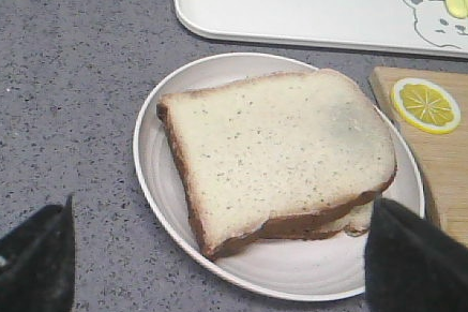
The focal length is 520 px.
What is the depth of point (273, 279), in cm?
31.2
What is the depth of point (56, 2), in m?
0.443
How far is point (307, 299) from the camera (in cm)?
29.3
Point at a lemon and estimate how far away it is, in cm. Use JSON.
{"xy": [423, 103], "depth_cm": 43.2}
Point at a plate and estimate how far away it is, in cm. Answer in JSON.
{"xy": [283, 269], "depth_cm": 32.1}
